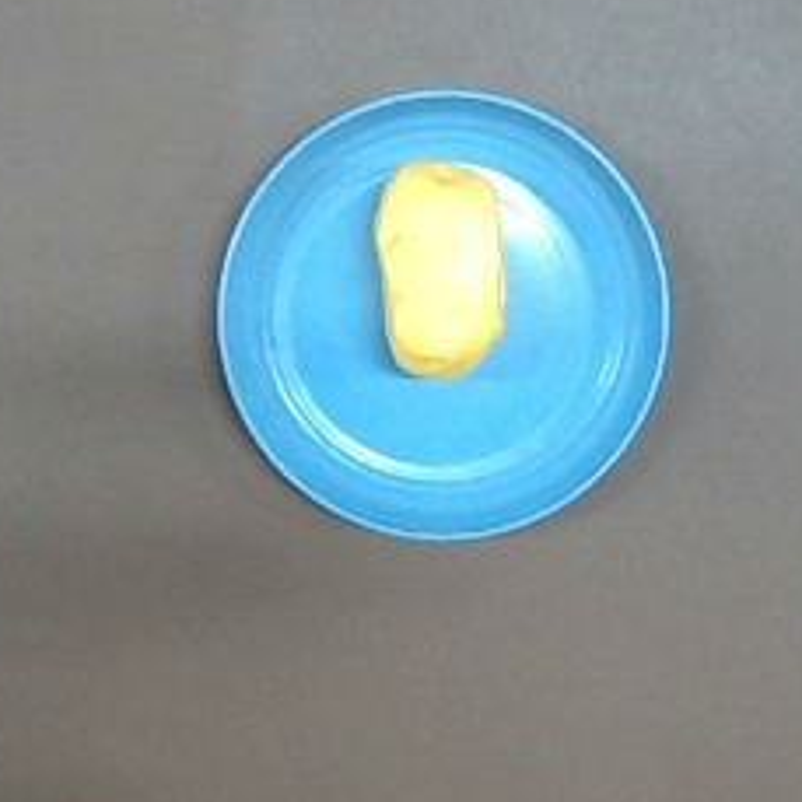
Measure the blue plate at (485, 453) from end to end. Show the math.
Real span ≈ 19.5 cm
Edge pixels: (218, 315), (667, 315)
Apparent span = 667 − 218 = 449 px
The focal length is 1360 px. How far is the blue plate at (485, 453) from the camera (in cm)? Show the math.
Distance = focal length × real span ÷ apparent span = 1360 × 19.5 ÷ 449 = 59.1 cm
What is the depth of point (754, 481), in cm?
61.8
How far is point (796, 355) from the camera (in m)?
0.609
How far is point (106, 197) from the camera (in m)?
0.607
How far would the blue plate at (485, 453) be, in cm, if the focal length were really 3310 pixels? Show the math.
Distance = focal length × real span ÷ apparent span = 3310 × 19.5 ÷ 449 = 143.8 cm
